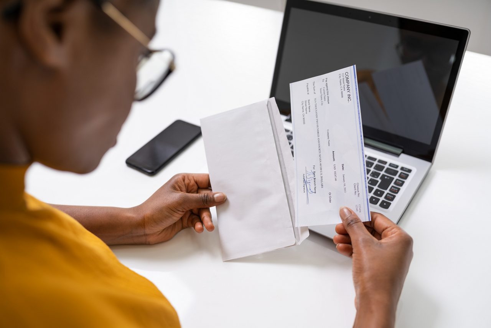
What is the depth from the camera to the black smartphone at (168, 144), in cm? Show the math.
Edges: (137, 170), (194, 124)
Physical span across the view ≈ 17.3 cm
Span in the image = sqrt((194 - 137)^2 + (170 - 124)^2) = 73 px
Focal length ≈ 430 px
Distance = focal length * physical span / span in the image = 430 * 17.3 / 73 = 101.9 cm
